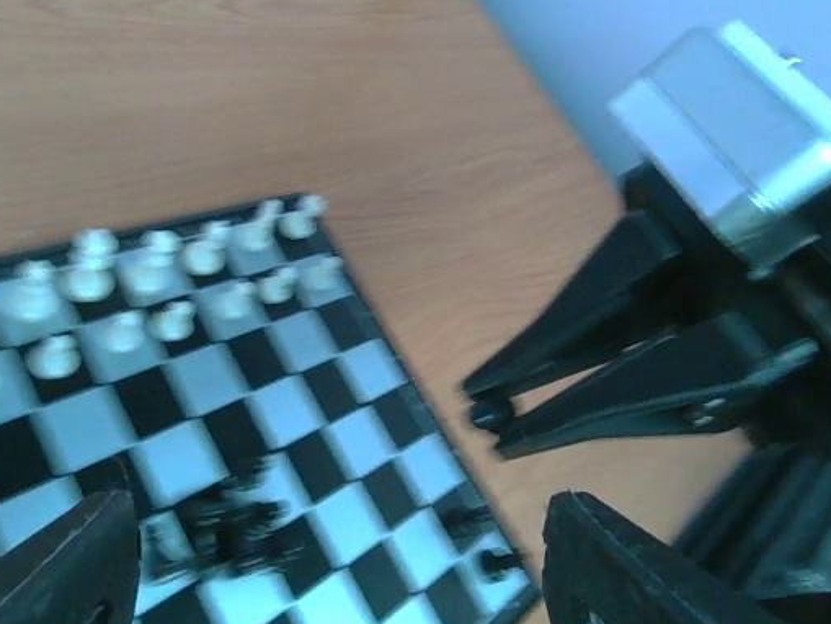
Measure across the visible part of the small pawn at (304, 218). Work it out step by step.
Actual size: about 3.3 cm
Opposite edges: (285, 236), (324, 200)
Apparent size = sqrt((324 - 285)^2 + (236 - 200)^2) = 53 px
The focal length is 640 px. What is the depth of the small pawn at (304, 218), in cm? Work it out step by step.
Depth = focal length * actual size / apparent size = 640 * 3.3 / 53 = 39.8 cm
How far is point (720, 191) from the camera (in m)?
0.121
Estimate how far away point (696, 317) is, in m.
0.196
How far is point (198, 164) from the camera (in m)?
0.408
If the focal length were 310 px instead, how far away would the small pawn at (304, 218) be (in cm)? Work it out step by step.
Depth = focal length * actual size / apparent size = 310 * 3.3 / 53 = 19.3 cm
